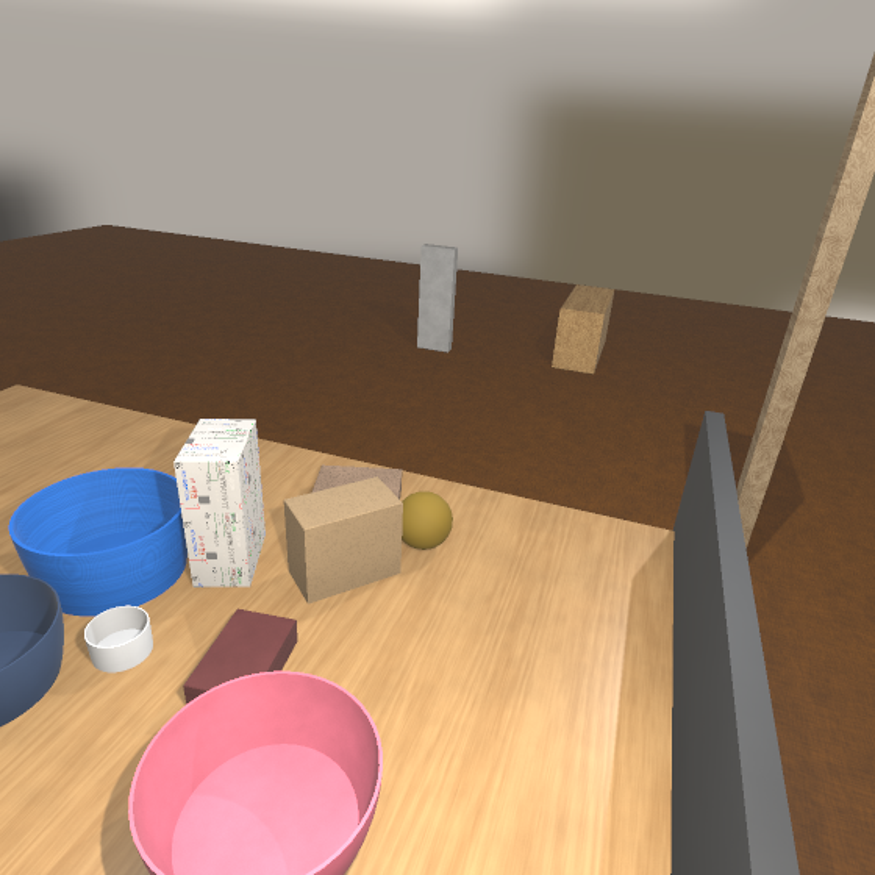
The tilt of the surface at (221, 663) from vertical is 90 deg.
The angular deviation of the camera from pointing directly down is 63 deg.
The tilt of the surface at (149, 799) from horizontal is 79 deg.
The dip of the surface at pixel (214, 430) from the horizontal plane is 0 deg.
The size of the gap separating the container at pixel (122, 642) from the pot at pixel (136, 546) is 23 mm.
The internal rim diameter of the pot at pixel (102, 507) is 153 mm.
